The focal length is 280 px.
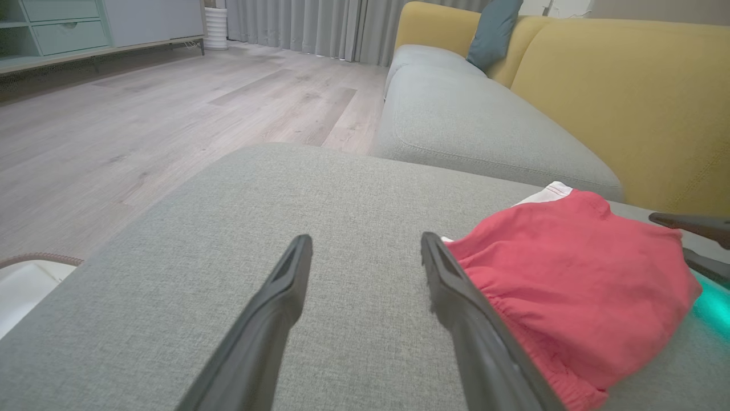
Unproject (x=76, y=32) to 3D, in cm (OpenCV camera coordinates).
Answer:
(-155.5, -99.9, 138.9)

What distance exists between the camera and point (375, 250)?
9.83 inches

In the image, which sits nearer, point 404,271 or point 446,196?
point 404,271

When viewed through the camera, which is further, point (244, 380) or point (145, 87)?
point (145, 87)

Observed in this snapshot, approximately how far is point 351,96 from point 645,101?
67.87 inches

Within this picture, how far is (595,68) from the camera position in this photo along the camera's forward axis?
81.6 centimetres

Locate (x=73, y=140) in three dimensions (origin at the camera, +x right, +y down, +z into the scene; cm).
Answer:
(-114.2, -30.4, 103.3)

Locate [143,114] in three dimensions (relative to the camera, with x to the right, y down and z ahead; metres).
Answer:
(-1.059, -0.495, 1.294)

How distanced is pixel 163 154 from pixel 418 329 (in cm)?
120.8

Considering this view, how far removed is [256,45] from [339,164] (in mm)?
3701

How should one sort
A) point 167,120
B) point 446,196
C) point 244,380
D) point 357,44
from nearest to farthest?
point 244,380
point 446,196
point 167,120
point 357,44

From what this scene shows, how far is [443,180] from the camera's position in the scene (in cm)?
39.0

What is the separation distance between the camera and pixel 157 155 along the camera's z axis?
3.370ft

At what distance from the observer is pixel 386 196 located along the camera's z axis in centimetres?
32.5

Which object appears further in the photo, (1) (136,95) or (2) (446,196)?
(1) (136,95)

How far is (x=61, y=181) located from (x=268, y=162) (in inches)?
37.28

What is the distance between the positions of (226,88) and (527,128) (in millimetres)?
1806

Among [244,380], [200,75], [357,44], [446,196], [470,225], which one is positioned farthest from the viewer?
[357,44]

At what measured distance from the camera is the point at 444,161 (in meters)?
0.580

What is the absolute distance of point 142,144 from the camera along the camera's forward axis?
42.39 inches

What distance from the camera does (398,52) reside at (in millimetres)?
2078

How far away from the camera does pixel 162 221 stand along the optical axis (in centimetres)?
26.5

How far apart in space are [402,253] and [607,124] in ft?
2.732
